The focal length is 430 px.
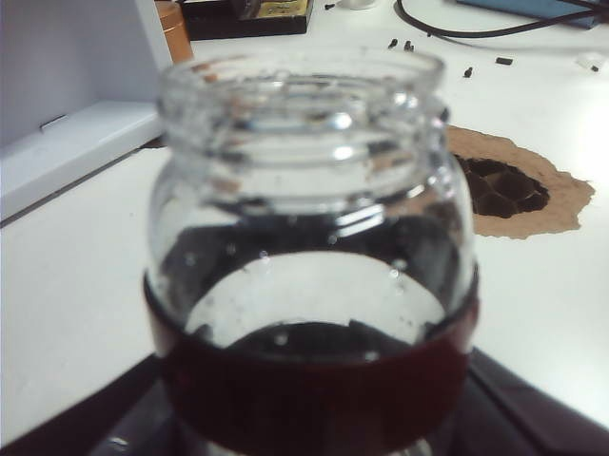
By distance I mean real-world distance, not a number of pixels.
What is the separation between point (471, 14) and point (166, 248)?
30.4 cm

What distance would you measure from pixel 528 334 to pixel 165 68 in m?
0.261

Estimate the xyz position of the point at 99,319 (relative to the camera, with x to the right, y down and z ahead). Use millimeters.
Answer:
(-99, 42, 201)

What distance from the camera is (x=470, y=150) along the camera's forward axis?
0.238 meters

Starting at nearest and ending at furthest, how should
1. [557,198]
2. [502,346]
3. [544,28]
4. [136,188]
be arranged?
[502,346] < [557,198] < [136,188] < [544,28]

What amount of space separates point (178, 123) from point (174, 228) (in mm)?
92

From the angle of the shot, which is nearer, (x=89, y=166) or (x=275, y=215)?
(x=275, y=215)

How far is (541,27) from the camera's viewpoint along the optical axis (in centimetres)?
32.4

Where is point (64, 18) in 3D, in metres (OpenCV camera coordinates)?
(-0.156, -0.133, 0.272)

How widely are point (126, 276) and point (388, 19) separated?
29.9cm

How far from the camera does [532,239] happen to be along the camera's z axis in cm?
19.5

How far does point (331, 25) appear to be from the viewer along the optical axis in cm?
38.4

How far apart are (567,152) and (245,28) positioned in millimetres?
291

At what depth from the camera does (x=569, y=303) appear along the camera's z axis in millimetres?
174

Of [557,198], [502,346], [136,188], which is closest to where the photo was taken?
[502,346]

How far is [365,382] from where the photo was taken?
0.074 m

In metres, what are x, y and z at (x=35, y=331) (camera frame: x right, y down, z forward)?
(-0.129, 0.048, 0.202)

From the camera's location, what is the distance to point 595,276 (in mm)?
179

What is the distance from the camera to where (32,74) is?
0.900ft

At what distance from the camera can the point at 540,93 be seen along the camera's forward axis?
266 mm

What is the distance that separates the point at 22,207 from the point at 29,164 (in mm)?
27

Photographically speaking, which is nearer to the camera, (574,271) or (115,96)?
(574,271)

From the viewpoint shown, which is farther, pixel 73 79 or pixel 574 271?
pixel 73 79
